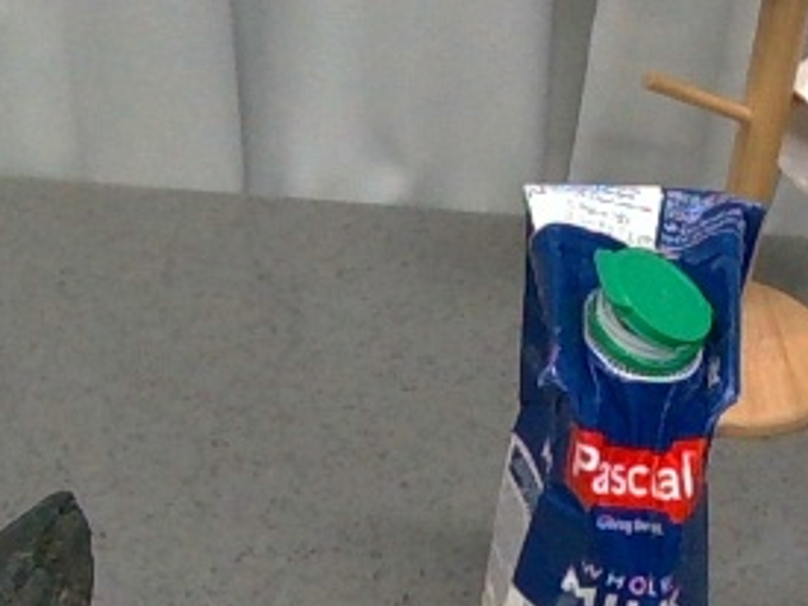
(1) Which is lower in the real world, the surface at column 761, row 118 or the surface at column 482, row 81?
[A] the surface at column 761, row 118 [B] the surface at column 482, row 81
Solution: B
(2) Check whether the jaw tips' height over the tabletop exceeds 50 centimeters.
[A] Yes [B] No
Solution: B
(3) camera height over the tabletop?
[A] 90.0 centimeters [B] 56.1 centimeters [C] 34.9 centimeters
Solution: C
